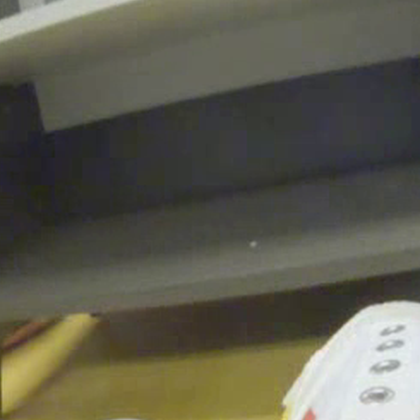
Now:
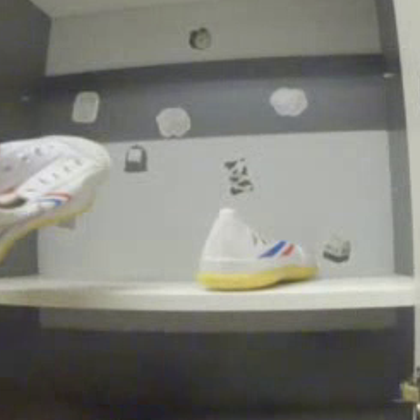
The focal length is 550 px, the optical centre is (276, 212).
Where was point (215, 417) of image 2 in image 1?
[277, 191]
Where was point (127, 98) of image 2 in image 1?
out of view
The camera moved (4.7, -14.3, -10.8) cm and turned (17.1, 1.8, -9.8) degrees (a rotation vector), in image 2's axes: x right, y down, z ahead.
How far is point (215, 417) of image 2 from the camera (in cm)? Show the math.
Same point in image 1: (277, 191)
Lens distortion: too large to triangulate
Depth by eye ~ 59.0 cm
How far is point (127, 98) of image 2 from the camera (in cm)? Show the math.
Same point in image 1: out of view, so can't triangulate
Depth by eye ~ 74.1 cm
